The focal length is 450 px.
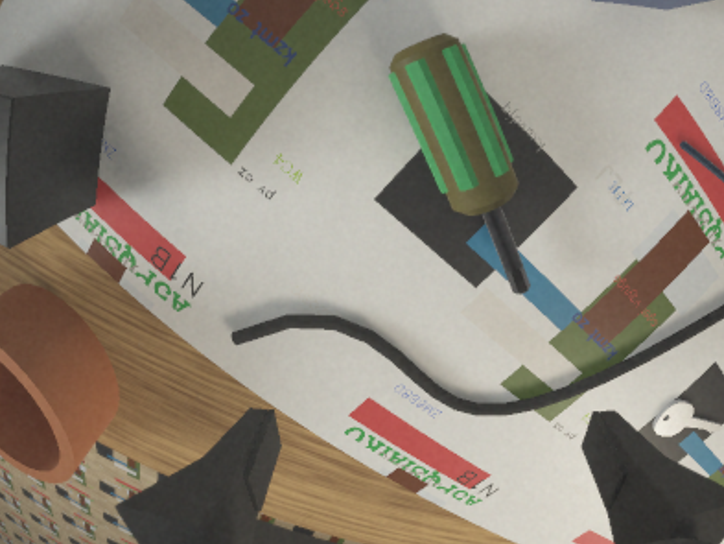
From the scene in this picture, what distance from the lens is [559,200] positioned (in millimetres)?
153

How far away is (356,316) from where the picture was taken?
7.03 inches

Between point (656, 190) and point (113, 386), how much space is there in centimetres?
26.6

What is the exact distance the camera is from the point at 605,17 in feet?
0.409

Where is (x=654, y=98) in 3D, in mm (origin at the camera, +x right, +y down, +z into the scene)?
(107, -64, 133)

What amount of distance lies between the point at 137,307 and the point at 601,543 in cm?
31.1

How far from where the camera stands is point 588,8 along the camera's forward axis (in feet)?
0.407

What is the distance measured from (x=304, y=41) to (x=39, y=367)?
17.1 cm

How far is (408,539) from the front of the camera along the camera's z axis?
0.780 feet

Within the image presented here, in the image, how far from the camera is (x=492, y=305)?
0.563ft

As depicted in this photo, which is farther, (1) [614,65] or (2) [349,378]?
(2) [349,378]

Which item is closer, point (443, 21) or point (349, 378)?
point (443, 21)

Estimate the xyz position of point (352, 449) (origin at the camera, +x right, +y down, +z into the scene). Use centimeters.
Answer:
(-0.6, 8.6, 20.8)

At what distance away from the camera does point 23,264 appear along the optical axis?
18.8 centimetres

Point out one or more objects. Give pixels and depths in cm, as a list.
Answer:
- block [4, 148]: 10.7 cm
- screwdriver [459, 137]: 12.5 cm

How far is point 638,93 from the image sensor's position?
133 millimetres

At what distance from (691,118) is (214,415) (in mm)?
250
